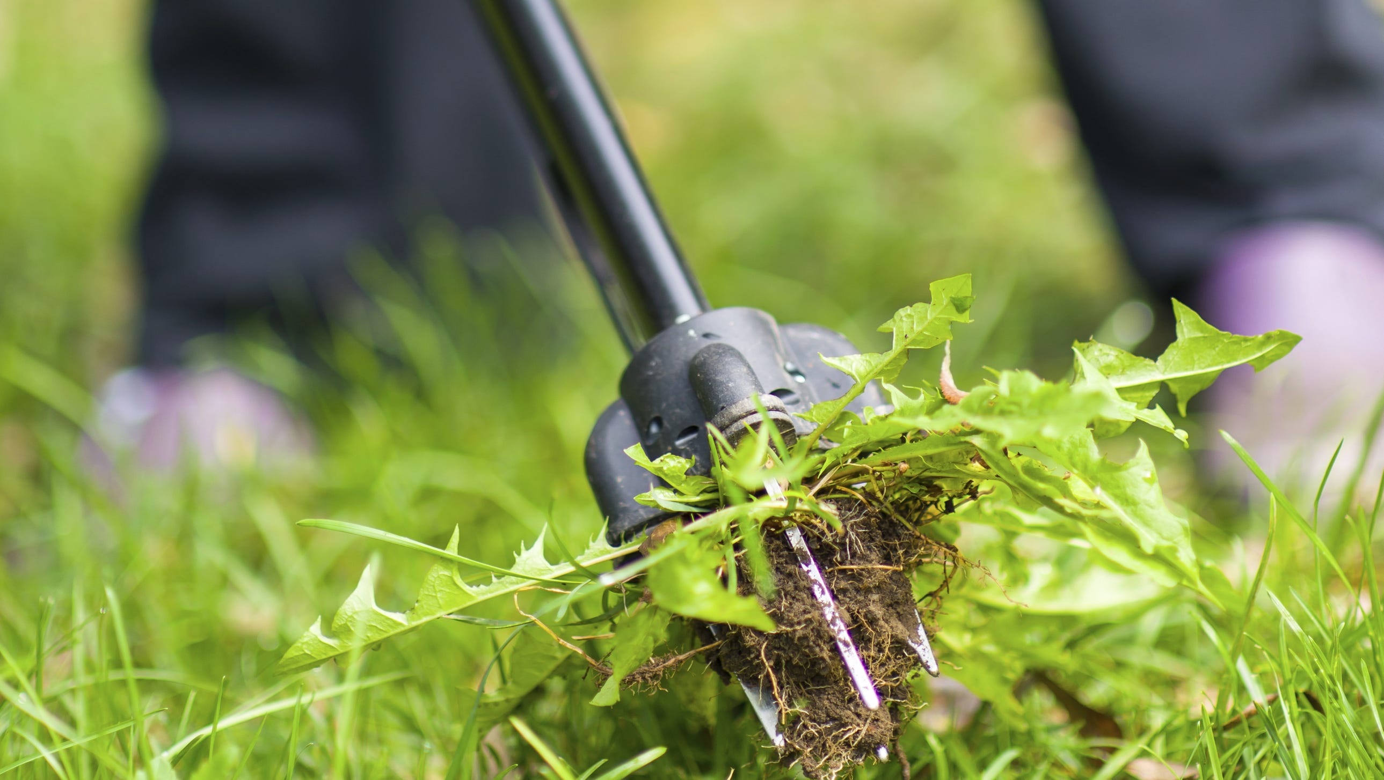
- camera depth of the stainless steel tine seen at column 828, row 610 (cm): 35.3
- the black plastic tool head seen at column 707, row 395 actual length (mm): 89
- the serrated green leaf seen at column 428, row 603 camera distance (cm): 37.2
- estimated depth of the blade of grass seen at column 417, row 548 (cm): 38.5
